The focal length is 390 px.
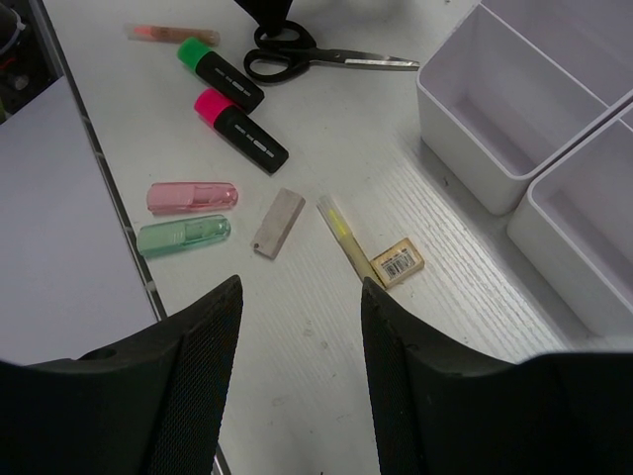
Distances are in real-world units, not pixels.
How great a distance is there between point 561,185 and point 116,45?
1.495ft

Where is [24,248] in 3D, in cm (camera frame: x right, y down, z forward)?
(-29.4, 0.6, 38.4)

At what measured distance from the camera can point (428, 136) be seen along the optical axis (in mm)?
282

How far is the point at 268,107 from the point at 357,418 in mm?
266

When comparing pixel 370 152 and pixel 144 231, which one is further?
pixel 144 231

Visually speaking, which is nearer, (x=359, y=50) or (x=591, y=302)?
(x=591, y=302)

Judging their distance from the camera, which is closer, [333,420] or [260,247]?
[333,420]

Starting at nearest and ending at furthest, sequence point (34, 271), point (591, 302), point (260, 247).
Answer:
point (591, 302) < point (260, 247) < point (34, 271)

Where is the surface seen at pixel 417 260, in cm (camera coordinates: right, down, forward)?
(7.0, 1.2, 26.8)

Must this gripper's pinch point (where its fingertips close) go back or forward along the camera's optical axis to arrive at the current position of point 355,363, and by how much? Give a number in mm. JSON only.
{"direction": "forward", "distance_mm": 125}

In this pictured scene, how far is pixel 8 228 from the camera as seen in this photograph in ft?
1.304

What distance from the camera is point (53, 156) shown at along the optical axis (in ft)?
1.326

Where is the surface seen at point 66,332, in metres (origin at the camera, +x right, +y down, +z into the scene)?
(-0.226, 0.080, 0.346)

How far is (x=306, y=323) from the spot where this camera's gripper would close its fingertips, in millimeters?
148

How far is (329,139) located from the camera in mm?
323

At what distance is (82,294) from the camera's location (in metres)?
0.351

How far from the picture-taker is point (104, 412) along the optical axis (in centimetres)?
5.3

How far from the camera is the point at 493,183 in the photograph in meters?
0.235

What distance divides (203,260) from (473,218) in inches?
8.52

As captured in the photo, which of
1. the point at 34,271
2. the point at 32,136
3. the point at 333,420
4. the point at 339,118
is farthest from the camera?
the point at 32,136

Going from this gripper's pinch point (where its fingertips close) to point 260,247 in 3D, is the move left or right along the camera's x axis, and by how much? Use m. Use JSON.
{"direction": "left", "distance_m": 0.038}

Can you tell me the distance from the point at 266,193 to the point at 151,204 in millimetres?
104

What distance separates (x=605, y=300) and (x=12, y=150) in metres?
0.552

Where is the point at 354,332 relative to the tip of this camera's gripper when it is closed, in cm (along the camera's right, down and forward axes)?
(3.4, 4.7, 13.0)

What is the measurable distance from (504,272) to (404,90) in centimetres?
16.4

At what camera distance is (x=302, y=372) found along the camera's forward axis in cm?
28.3

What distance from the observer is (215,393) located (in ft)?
0.357
